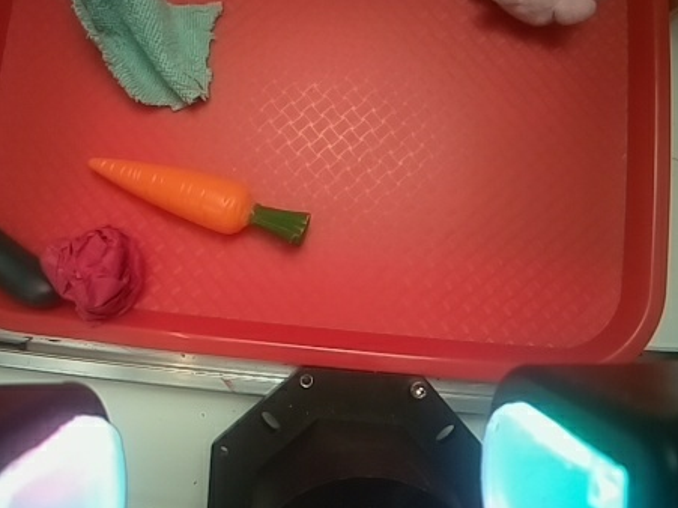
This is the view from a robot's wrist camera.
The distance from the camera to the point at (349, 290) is 29 cm.
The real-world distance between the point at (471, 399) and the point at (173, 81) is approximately 24 cm.
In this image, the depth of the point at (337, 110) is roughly 29 cm.
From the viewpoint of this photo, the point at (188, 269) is 28 cm away.
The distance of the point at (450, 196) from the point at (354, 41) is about 11 cm.
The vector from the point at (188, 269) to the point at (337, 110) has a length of 13 cm.
